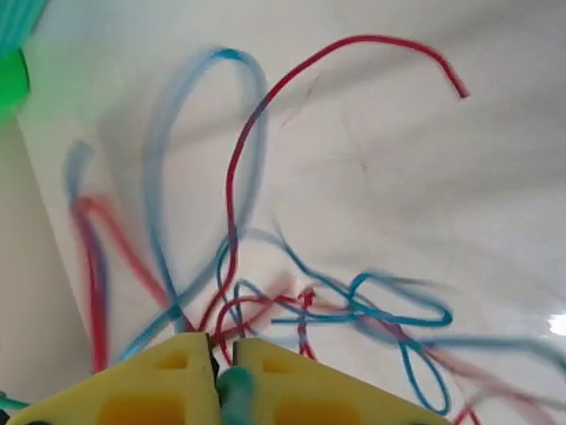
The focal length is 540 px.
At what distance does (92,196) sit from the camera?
1.643 feet

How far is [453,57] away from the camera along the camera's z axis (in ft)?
0.472

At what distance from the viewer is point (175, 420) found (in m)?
0.073

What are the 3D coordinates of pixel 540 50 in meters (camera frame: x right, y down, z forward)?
(0.058, -0.037, 0.126)

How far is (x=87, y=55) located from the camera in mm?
385

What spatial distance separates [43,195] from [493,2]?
2.376 ft

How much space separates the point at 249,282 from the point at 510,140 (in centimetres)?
17.0

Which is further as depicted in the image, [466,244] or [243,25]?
[243,25]

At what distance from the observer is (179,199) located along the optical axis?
326mm

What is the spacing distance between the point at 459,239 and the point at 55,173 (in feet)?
1.820

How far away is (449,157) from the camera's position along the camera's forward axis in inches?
6.16

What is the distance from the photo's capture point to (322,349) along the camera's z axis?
246mm

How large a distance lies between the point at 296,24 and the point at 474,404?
5.42 inches

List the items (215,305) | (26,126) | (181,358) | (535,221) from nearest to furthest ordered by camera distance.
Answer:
(181,358) < (535,221) < (215,305) < (26,126)

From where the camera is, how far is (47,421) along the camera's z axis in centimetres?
6.3

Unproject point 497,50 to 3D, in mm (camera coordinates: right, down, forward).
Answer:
(52, -39, 134)

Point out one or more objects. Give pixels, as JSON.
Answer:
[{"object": "green cable", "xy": [241, 407]}, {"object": "red cable", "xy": [338, 44]}]

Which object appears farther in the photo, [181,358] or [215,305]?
[215,305]
